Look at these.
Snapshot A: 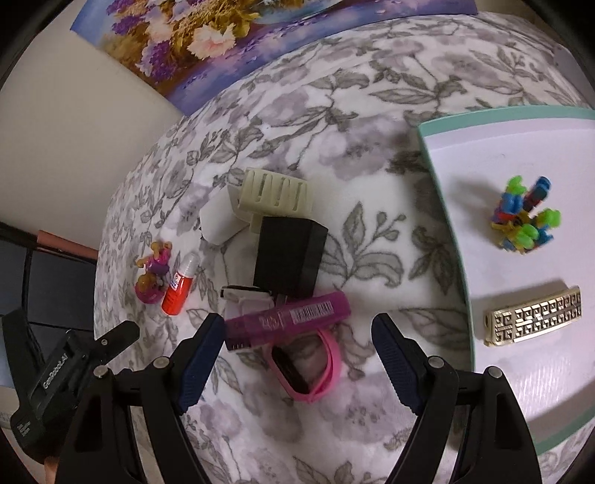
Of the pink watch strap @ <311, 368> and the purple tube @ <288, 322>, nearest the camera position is the purple tube.
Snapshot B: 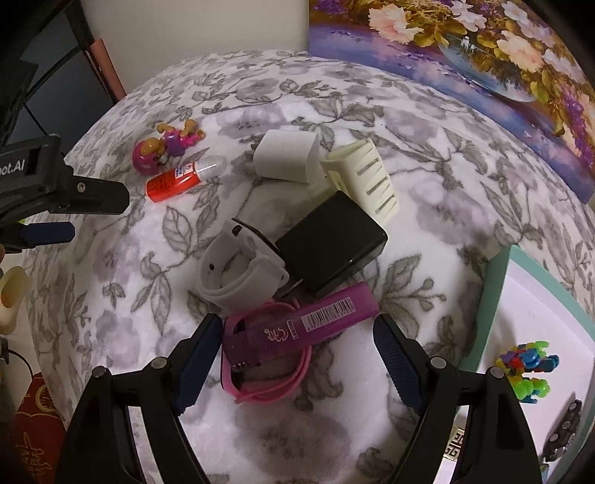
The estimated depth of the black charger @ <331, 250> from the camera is 12 cm.
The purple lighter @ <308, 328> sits 11 cm from the camera.
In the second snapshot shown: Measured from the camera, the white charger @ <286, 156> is 15 cm away.
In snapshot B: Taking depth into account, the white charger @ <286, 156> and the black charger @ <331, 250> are 8 cm apart.
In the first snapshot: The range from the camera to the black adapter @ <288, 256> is 15 cm.
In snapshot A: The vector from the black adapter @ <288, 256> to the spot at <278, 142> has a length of 13 cm.
